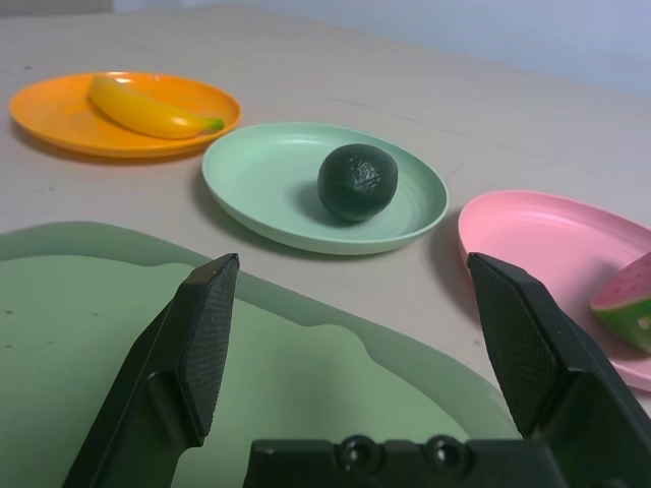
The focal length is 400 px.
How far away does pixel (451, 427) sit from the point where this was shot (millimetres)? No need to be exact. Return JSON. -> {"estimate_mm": 174}
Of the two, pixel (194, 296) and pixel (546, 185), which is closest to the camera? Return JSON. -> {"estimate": "pixel (194, 296)"}
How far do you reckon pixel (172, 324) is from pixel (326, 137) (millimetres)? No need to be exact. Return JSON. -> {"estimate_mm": 326}
